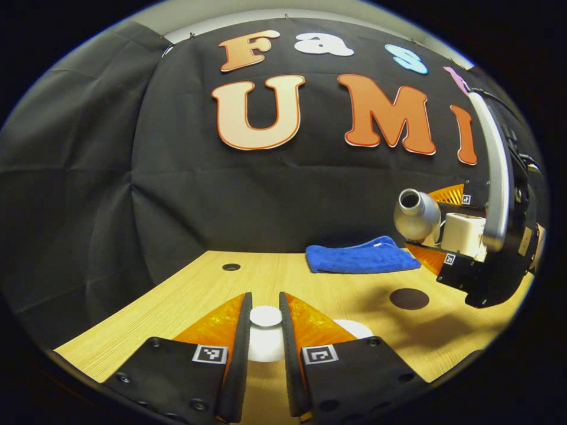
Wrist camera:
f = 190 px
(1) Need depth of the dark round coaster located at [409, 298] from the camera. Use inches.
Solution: 11.6 in or so.
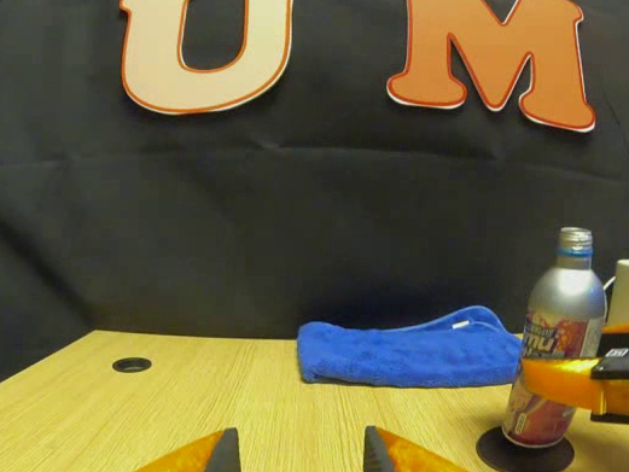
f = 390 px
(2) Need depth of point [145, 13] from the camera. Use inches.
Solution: 19.6 in or so.
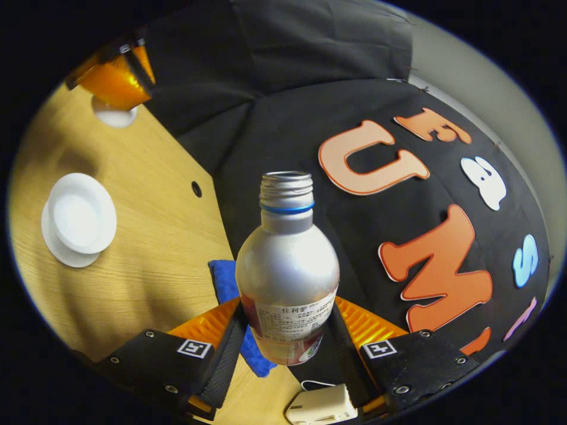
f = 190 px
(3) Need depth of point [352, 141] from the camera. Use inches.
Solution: 22.6 in or so.
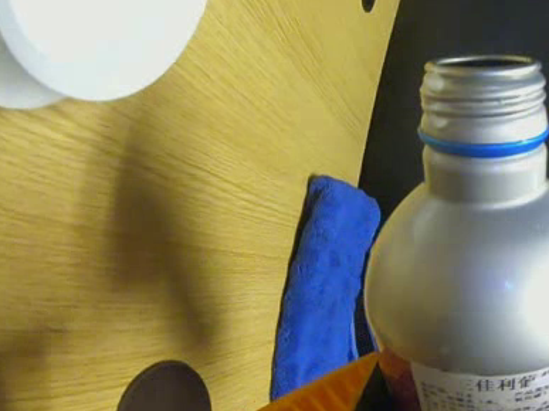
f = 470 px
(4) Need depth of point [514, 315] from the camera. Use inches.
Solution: 3.1 in or so.
